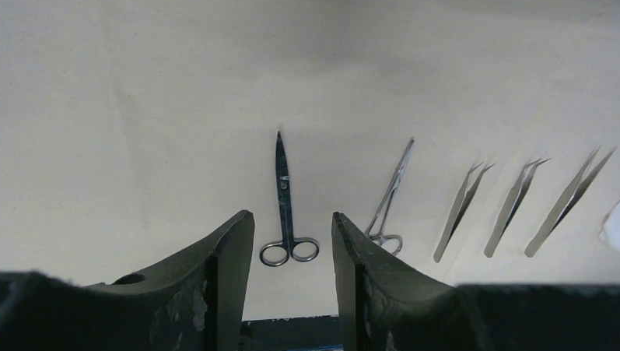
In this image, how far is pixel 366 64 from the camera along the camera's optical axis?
0.702 ft

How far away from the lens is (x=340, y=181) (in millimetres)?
264

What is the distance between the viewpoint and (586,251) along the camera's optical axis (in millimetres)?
377

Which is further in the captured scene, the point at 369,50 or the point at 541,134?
the point at 541,134

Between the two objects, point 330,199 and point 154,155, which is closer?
point 154,155

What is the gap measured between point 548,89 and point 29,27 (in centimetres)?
33.0

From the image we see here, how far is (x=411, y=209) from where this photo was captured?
11.56 inches

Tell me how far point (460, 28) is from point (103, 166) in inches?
9.76

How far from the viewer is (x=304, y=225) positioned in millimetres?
283

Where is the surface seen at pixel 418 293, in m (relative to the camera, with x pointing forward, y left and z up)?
(0.063, -0.021, -0.022)

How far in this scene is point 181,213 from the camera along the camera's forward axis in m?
0.254

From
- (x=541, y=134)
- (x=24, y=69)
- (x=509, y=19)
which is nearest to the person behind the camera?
(x=24, y=69)

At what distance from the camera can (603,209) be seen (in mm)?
339

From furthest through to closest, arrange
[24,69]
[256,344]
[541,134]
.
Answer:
[256,344]
[541,134]
[24,69]

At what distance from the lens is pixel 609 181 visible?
318mm

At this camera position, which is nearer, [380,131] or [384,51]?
[384,51]

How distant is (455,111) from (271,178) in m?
0.144

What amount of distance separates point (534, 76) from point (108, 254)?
0.349 meters

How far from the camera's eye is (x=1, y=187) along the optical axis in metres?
0.216

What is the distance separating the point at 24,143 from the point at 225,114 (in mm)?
124

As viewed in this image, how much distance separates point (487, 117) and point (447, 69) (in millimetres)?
57

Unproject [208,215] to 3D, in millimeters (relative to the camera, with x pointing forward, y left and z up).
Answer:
(260, 79, -31)

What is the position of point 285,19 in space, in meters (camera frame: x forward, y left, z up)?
(0.191, 0.014, 0.089)
